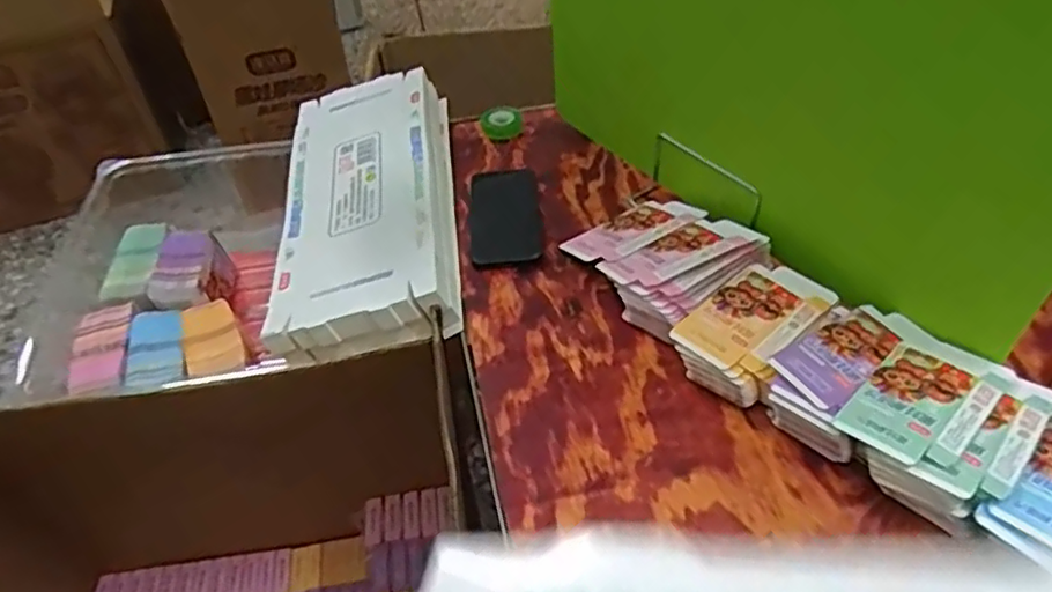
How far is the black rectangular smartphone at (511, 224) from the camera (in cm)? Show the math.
Edge pixels: (508, 170), (507, 264)
Real span parallel to the image plane ≈ 10.9 cm
Span in the image = sqrt((508 - 507)^2 + (264 - 170)^2) = 94 px
Focal length ≈ 710 px
Distance = focal length * real span / span in the image = 710 * 10.9 / 94 = 82.3 cm
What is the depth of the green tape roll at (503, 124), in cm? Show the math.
Edge pixels: (479, 123), (523, 123)
Real span parallel to the image plane ≈ 5.9 cm
Span in the image = 523 - 479 = 44 px
Distance = focal length * real span / span in the image = 710 * 5.9 / 44 = 95.2 cm
